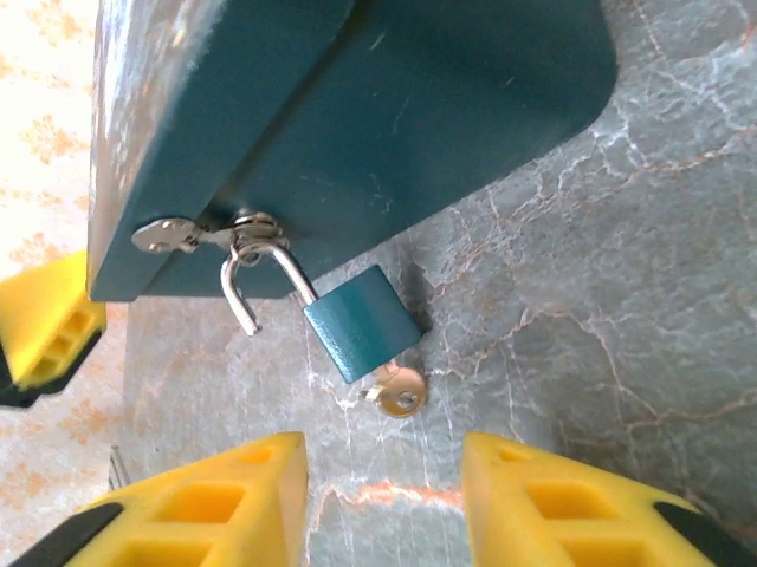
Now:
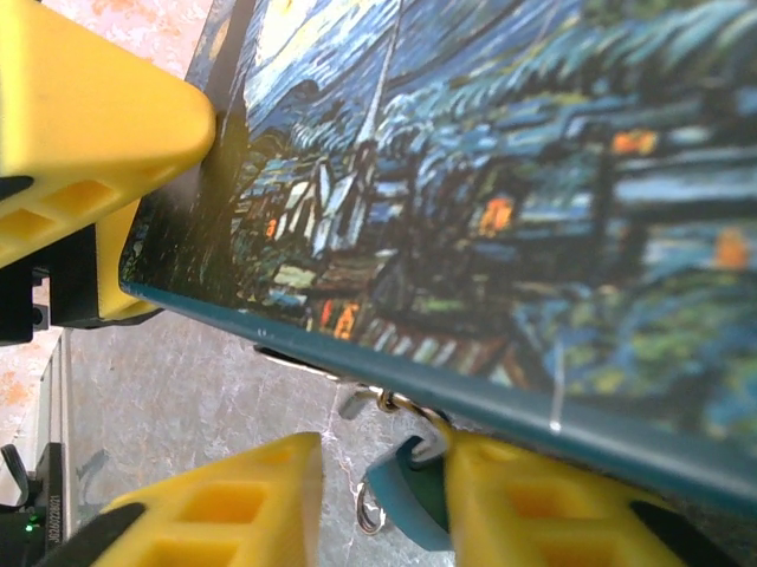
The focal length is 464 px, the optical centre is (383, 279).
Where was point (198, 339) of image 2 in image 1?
[208, 376]
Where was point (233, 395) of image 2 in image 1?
[244, 398]
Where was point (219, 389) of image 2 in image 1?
[234, 401]
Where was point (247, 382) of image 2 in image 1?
[250, 380]
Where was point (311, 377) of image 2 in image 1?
[288, 342]
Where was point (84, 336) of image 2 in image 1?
[129, 441]
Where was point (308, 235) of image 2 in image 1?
moved
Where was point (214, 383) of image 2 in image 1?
[229, 400]
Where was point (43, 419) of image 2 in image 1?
hidden
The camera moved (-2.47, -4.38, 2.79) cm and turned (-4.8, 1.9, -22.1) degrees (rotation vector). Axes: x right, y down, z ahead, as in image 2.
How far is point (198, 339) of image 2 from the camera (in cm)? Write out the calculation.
Match in image 1: (208, 376)
Lens distortion: small
Without the rotation = (208, 376) rotated by (4.8, -1.9, 22.1) degrees = (175, 262)
Parallax in y = 262 - 339 = -77 px
Pixels from centre = 262 - 279 = -17 px
Depth = (focal length * move down - pixels from centre * move ahead) / parallax = (464 * (-4.38) - (-17) * 2.79) / (-77) = (-2032.32 - (-47.43)) / (-77) = -1984.89 / (-77) = 25.8 cm
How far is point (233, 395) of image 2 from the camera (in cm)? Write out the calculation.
Match in image 1: (244, 398)
Lens distortion: small
Without the rotation = (244, 398) rotated by (4.8, -1.9, 22.1) degrees = (202, 296)
Parallax in y = 296 - 395 = -99 px
Pixels from centre = 296 - 279 = 17 px
Depth = (focal length * move down - pixels from centre * move ahead) / parallax = (464 * (-4.38) - 17 * 2.79) / (-99) = (-2032.32 - 47.43) / (-99) = -2079.75 / (-99) = 21.0 cm
